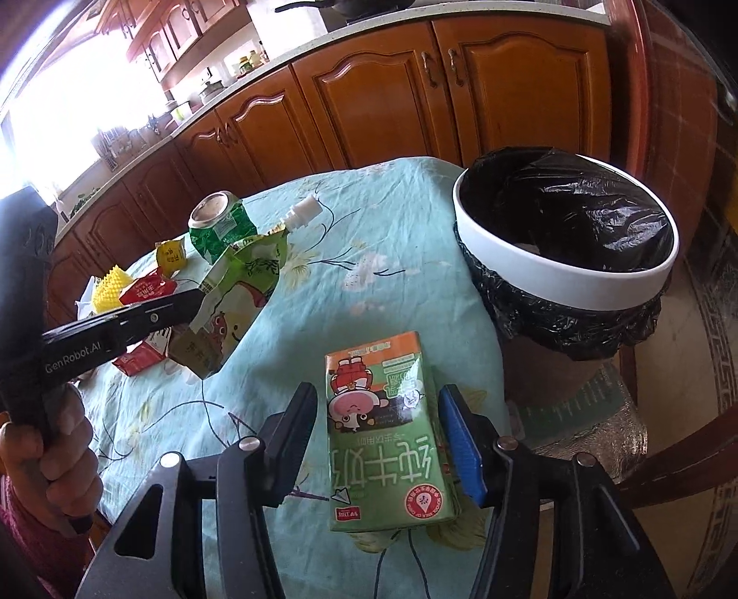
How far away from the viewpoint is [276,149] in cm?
92.0

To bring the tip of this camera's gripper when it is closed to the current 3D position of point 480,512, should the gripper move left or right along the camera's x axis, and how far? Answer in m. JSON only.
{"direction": "right", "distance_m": 0.045}

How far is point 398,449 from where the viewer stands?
96 mm

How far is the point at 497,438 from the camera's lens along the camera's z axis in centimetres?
7.7

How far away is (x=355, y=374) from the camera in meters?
0.12

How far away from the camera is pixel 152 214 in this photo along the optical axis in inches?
41.17

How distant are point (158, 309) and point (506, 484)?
0.18 metres

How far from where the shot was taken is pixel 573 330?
149 millimetres

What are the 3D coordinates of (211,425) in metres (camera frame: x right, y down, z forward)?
(-0.113, 0.075, 0.162)

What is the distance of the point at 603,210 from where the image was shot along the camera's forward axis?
0.637ft

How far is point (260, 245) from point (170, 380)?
0.533 ft

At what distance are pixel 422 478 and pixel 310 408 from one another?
5.1cm

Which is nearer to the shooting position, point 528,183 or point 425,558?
point 425,558

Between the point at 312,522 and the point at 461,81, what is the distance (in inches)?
33.91

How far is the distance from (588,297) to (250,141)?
1.23 m

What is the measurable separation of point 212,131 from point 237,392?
1303 mm

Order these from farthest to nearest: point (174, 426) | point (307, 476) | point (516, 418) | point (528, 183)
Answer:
point (516, 418) → point (528, 183) → point (174, 426) → point (307, 476)

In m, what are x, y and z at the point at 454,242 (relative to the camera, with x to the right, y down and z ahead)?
(0.063, -0.059, 0.214)

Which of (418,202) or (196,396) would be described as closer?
(196,396)

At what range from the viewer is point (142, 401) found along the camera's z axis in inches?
7.97

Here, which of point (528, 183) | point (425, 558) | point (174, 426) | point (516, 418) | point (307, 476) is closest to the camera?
point (425, 558)

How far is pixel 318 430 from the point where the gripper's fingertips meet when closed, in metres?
0.05

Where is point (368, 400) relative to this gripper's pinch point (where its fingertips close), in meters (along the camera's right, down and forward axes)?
(-0.004, -0.002, -0.016)

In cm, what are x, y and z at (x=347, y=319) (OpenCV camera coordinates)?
(-1.9, 0.2, 19.5)

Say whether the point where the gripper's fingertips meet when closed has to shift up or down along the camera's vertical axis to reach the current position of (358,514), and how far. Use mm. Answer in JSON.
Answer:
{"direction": "down", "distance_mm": 33}

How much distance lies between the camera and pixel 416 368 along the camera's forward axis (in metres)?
0.12

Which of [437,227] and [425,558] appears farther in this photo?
[437,227]
